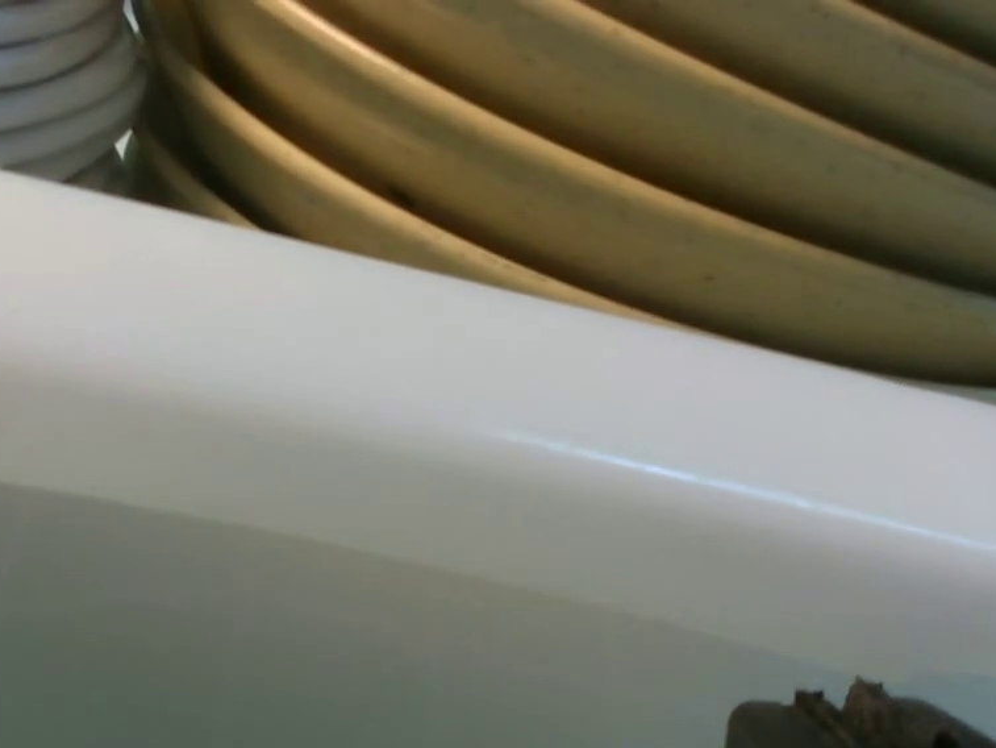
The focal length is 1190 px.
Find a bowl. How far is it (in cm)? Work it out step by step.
Position in the image: (745, 153)
Edge pixels: (733, 214), (778, 97)
Apparent span = sqrt((778 - 733)**2 + (214 - 97)**2) = 125 px
True span ~ 1.7 cm
Distance from the camera = focal length * true span / apparent span = 1190 * 1.7 / 125 = 16.2 cm
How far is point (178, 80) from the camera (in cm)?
19.4
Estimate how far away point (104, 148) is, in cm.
19.7
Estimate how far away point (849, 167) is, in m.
0.158
